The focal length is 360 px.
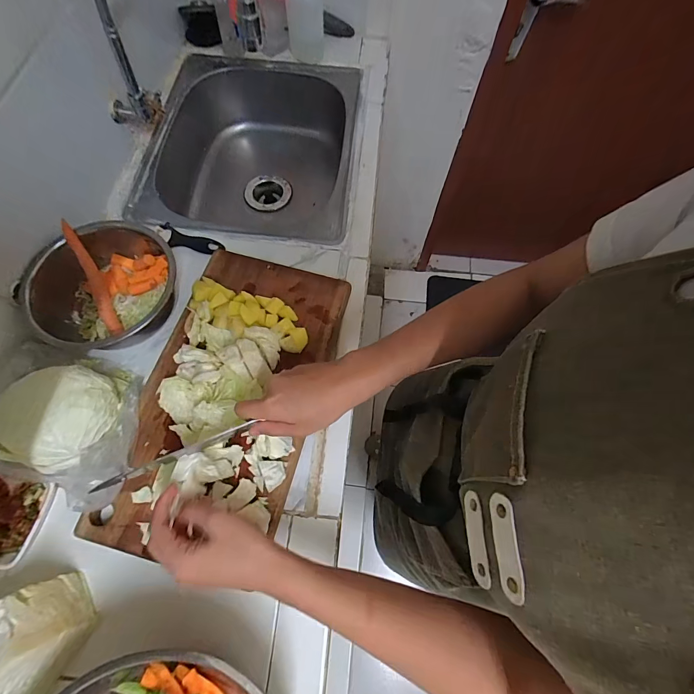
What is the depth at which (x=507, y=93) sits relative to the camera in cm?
102.5

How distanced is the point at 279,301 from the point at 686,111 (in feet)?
5.65

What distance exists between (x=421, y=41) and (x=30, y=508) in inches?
43.31

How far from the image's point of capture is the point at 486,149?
4.024 feet

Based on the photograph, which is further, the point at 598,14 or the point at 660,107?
the point at 660,107

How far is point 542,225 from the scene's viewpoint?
5.472 feet

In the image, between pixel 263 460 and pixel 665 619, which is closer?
pixel 665 619

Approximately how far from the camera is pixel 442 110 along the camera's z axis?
3.262 ft

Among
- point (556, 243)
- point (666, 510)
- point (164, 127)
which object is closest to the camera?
point (666, 510)

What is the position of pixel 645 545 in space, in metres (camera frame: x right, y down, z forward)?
(0.142, 0.094, 0.168)

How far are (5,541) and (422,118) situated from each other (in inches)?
48.99

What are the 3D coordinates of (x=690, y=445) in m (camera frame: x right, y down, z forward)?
(0.153, 0.044, 0.158)

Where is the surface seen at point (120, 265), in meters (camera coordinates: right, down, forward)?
(-0.351, -0.126, 0.550)

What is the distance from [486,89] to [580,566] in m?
1.16

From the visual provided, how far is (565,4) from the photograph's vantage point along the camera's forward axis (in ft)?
2.69

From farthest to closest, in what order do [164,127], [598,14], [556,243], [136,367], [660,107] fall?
[556,243] → [660,107] → [598,14] → [164,127] → [136,367]

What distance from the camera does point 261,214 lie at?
2.700 feet

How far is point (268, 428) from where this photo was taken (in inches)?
14.83

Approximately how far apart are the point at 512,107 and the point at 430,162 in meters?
0.28

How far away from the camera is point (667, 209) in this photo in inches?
9.73

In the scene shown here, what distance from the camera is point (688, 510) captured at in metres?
0.15

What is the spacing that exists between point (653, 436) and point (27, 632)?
53.1 centimetres

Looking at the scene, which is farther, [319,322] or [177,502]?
[319,322]
